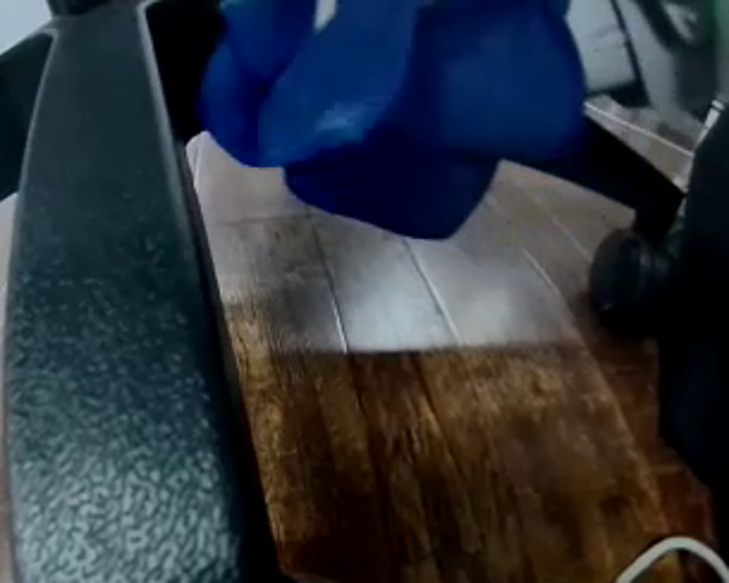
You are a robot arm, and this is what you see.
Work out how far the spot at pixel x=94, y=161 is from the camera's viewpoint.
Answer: roughly 91 mm
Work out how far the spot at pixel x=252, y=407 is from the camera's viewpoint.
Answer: roughly 166 mm
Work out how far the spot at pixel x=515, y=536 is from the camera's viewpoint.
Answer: roughly 145 mm
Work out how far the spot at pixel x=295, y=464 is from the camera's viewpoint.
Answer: roughly 148 mm
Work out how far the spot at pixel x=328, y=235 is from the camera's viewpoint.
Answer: roughly 288 mm
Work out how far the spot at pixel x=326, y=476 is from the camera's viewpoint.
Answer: roughly 147 mm
